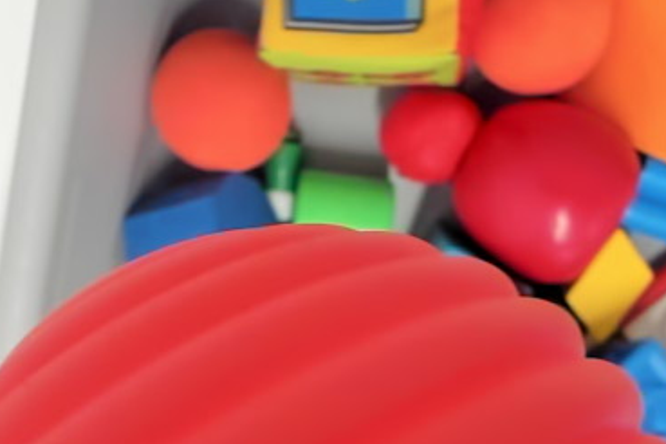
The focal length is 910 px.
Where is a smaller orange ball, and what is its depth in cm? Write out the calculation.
Pixel: (222, 105)
Edge pixels: (166, 53), (271, 152)
Span in pixels = sqrt((271 - 166)^2 + (152 - 53)^2) = 144 px
True span ≈ 6.0 cm
Depth = focal length * true span / span in pixels = 910 * 6.0 / 144 = 37.9 cm
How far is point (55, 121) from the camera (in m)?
0.325
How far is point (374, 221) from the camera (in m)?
0.427
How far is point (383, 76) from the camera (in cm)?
36.8
